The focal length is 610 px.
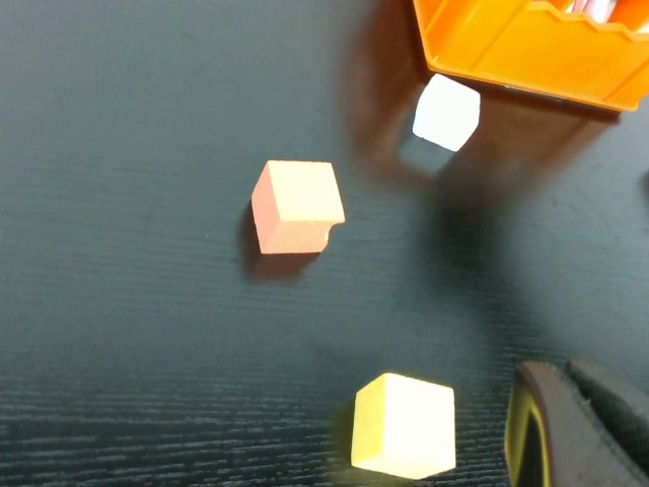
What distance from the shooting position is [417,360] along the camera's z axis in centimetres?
33.5

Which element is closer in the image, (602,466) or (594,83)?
(602,466)

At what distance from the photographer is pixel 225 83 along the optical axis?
0.39 m

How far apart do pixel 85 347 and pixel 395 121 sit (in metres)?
0.25

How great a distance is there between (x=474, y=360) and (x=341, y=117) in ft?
0.58

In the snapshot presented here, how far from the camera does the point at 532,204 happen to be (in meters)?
0.43

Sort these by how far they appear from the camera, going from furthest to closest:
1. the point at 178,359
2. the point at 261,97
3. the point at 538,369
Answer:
the point at 261,97, the point at 178,359, the point at 538,369

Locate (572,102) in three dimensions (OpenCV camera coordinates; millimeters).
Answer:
(207, -123, 508)

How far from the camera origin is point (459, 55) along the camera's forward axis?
17.69 inches

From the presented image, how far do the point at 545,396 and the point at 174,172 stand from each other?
278 mm

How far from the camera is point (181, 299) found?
30.4 cm

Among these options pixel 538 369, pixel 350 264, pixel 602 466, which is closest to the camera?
pixel 602 466

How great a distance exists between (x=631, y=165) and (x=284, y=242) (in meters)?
0.32

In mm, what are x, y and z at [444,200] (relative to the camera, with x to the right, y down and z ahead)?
(81, -34, 402)

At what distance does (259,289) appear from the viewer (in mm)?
322

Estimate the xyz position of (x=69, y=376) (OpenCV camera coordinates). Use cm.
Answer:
(-11.0, 5.5, 26.9)

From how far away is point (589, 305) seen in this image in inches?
15.78

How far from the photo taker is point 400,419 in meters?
0.27

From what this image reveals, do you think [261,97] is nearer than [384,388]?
No

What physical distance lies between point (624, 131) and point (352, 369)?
1.138ft

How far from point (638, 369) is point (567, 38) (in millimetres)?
229

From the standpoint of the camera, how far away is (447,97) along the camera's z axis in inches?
16.20

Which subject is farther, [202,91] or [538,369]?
[202,91]
